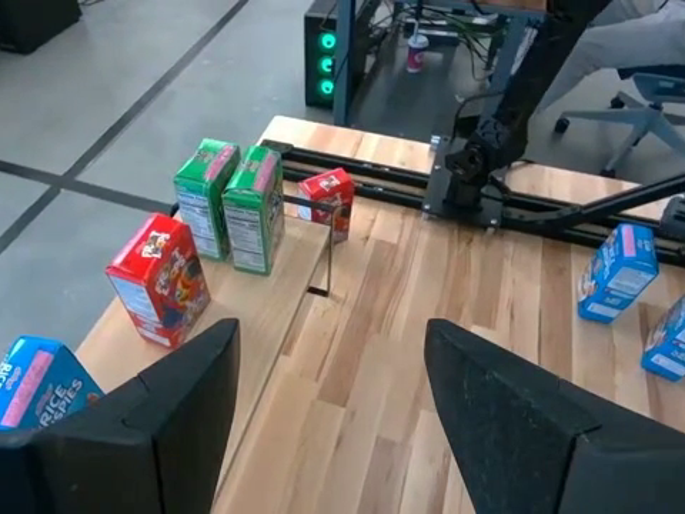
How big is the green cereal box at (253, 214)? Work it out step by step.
True size ≈ 13.6 cm
Edge pixels: (251, 147), (255, 271)
Apparent size = √((255 − 251)² + (271 − 147)²) = 124 px
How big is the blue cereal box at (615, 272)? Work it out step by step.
True size ≈ 13.6 cm
Edge pixels: (579, 313), (651, 234)
Apparent size = √((651 − 579)² + (313 − 234)²) = 107 px
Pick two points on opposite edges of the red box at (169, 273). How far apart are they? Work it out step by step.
True size ≈ 9.0 cm
Edge pixels: (132, 319), (193, 245)
Apparent size = √((193 − 132)² + (319 − 245)²) = 96 px
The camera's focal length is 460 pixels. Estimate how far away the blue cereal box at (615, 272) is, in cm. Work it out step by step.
Distance = focal length × true size ÷ apparent size = 460 × 13.6 ÷ 107 = 58.5 cm
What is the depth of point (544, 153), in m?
2.22
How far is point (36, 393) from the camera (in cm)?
31.9
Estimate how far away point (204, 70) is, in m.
2.75
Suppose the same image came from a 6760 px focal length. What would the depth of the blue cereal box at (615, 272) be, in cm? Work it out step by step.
Distance = focal length × true size ÷ apparent size = 6760 × 13.6 ÷ 107 = 859.2 cm
